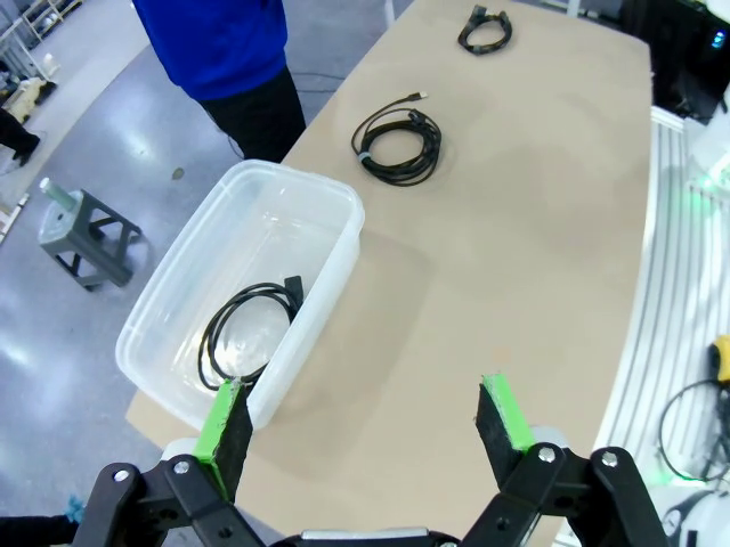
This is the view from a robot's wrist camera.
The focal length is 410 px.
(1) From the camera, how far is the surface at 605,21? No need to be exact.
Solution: Approx. 81 inches.
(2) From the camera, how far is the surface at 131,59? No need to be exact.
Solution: Approx. 108 inches.
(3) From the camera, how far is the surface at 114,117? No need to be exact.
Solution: Approx. 94 inches.
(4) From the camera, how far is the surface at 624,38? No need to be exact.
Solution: Approx. 29 inches.
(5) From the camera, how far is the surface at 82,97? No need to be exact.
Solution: Approx. 103 inches.
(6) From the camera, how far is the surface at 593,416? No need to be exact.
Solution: Approx. 17 inches.
